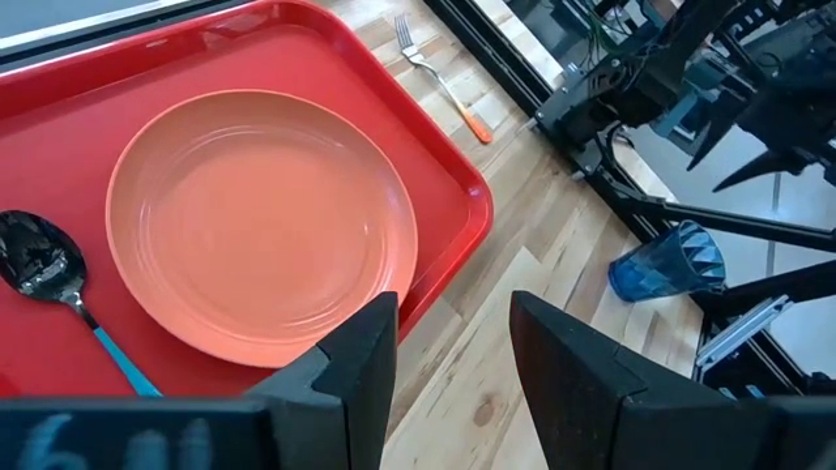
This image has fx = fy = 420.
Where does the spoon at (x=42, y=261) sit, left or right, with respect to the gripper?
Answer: The answer is left.
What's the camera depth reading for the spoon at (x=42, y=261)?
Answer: 273 millimeters or so.
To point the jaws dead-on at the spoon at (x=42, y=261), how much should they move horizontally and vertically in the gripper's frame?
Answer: Move the gripper 258 millimeters to the left and 52 millimeters down.
